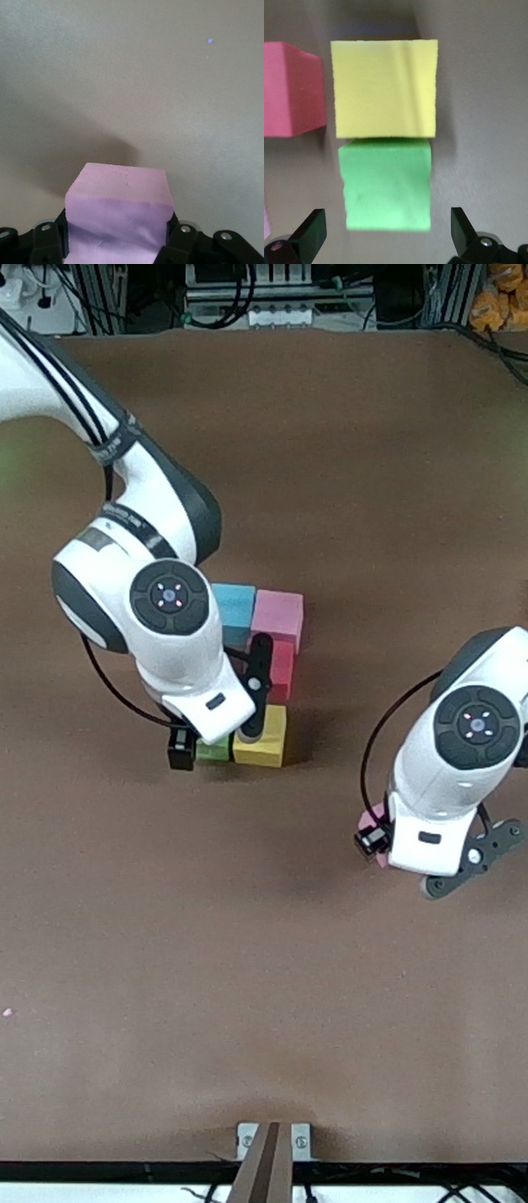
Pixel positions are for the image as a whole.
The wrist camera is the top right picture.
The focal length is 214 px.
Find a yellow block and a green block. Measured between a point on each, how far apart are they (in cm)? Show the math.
Yellow block: at (386, 88), depth ≈ 12.5 cm
Green block: at (386, 184), depth ≈ 13.7 cm
Offset in the image plane ≈ 5.9 cm
Depth offset = 13.7 − 12.5 = 1.2 cm
Straight-line distance = √(offset in the image plane² + depth offset²) = √(5.9² + 1.2²) = 6.0 cm
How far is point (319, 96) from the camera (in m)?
0.179
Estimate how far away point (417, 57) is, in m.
0.122
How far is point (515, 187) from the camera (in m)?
0.198
